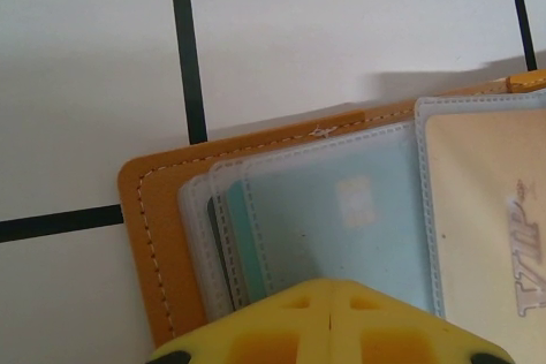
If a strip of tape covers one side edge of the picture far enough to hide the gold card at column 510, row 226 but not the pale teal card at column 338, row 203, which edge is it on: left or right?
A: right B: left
A: right

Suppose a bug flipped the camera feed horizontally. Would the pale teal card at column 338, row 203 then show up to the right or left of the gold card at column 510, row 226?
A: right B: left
A: right

